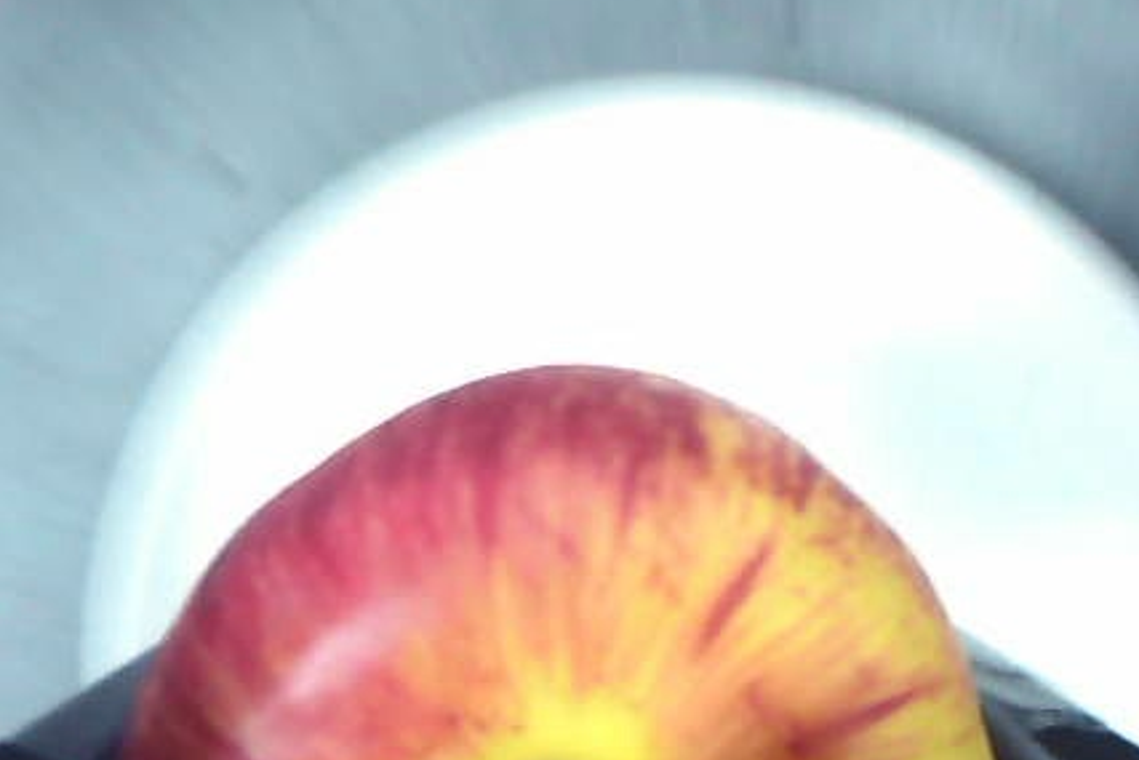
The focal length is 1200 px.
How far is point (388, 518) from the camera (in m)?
0.086
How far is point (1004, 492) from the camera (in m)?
0.219
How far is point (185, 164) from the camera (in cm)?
25.3
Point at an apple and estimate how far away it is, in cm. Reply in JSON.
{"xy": [569, 665], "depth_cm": 8.3}
